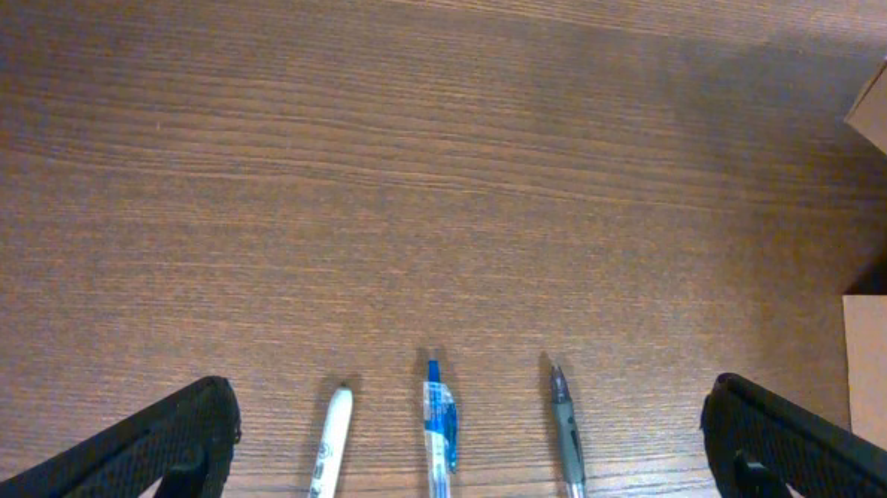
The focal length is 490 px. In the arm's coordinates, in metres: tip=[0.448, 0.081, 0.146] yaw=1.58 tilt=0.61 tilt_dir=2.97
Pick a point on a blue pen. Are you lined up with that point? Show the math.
Blue pen: pixel (439, 400)
Spot straight below the gripper: (437, 339)
Error right in the image ≈ 0.001 m
Error up in the image ≈ -0.028 m
Image right, in the arm's axes = (cos(yaw), sin(yaw)) = (cos(1.58), sin(1.58)) = (-0.009, 1.000)
Image up, in the arm's axes = (-sin(yaw), cos(yaw)) = (-1.000, -0.009)
Move = error right × image right + error up × image up = 0.001 × (-0.009, 1.000) + (-0.028) × (-1.000, -0.009) = (0.028, 0.001) m
New position = tip + move = (0.448, 0.081) + (0.028, 0.001) = (0.476, 0.082) m
Distance to move = √(0.028² + 0.001²) = 0.028 m
Lined up (within 0.02 m)? 0.028 ≥ 0.02, so no
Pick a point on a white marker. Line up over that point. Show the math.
White marker: pixel (339, 407)
Spot straight below the gripper: (437, 339)
Error right in the image ≈ -0.047 m
Error up in the image ≈ -0.032 m
Image right, in the arm's axes = (cos(yaw), sin(yaw)) = (cos(1.58), sin(1.58)) = (-0.009, 1.000)
Image up, in the arm's axes = (-sin(yaw), cos(yaw)) = (-1.000, -0.009)
Move = error right × image right + error up × image up = -0.047 × (-0.009, 1.000) + (-0.032) × (-1.000, -0.009) = (0.032, -0.047) m
New position = tip + move = (0.448, 0.081) + (0.032, -0.047) = (0.480, 0.034) m
Distance to move = √(0.032² + (-0.047)²) = 0.057 m
Lined up already (within 0.02 m)? 0.057 ≥ 0.02, so no
